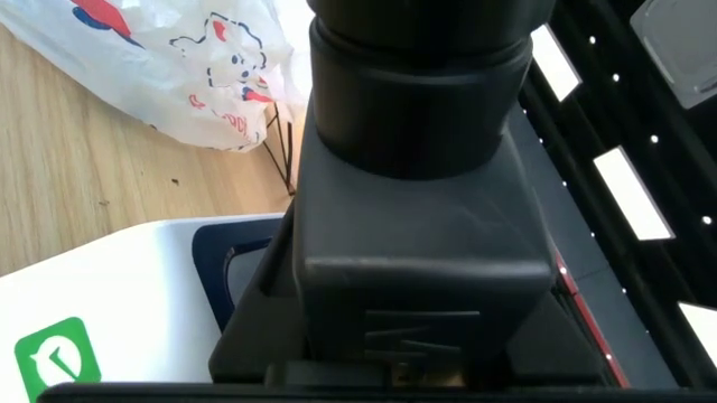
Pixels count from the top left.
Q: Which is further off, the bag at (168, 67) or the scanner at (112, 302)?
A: The bag
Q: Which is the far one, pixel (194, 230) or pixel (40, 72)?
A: Pixel (40, 72)
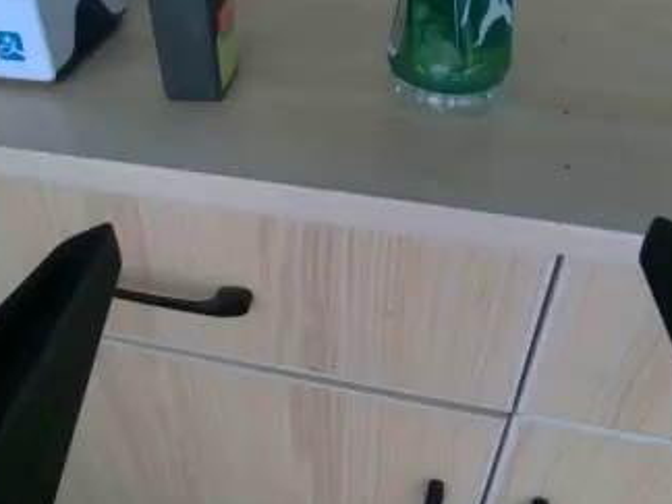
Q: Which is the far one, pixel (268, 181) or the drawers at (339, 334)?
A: The drawers at (339, 334)
